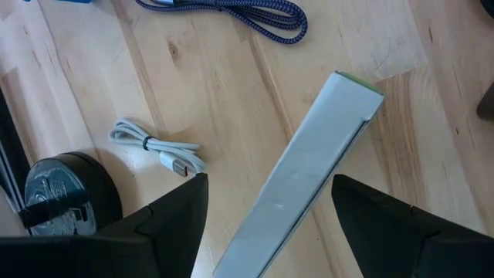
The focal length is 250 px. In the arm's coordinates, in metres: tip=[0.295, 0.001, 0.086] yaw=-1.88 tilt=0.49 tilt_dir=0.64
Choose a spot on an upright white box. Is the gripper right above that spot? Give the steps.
Upright white box: pixel (297, 181)
Spot straight below the gripper: (272, 184)
Offset right in the picture ≈ 0.018 m
Offset up in the picture ≈ 0.010 m
Picture right, in the arm's axes = (cos(yaw), sin(yaw)) = (cos(-1.88), sin(-1.88)) = (-0.304, -0.953)
Picture up, in the arm's axes = (-sin(yaw), cos(yaw)) = (0.953, -0.304)
Move = offset right * picture right + offset up * picture up = 0.018 * (-0.304, -0.953) + 0.010 * (0.953, -0.304) = (0.004, -0.020) m
Target = tip + move = (0.295, 0.001) + (0.004, -0.020) = (0.299, -0.019) m
Length of the move = sqrt(0.004^2 + (-0.020)^2) = 0.02040 m
Lined up (within 0.02 m)? 0.02040 >= 0.02, so no
